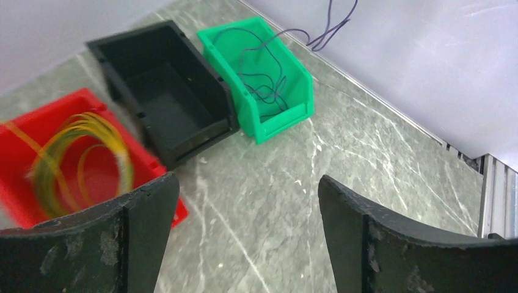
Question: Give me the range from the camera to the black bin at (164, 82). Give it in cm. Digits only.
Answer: 41.3

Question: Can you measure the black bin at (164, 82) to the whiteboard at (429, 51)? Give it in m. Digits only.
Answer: 0.480

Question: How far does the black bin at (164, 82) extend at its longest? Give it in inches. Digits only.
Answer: 7.2

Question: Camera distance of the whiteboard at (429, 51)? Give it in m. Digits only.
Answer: 0.489

